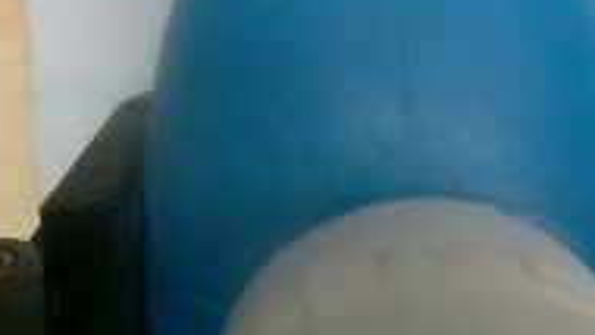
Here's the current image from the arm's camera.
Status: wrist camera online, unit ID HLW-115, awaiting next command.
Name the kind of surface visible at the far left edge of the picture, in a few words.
Light wood-coloured surface
Tell me the distance from the viewpoint to the surface at (267, 101).
7.1 centimetres.
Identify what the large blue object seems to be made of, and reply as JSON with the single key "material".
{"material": "plastic"}
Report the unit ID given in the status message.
HLW-115
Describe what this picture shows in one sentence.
A close-up of a blue, bottle-like container with a whitish cap, with a dark gripper finger beside it on the left and a white, paper-like area and a light wood-coloured surface behind.
How far away from the viewer does the blue bottle at (396, 92) sit?
6.9 centimetres.
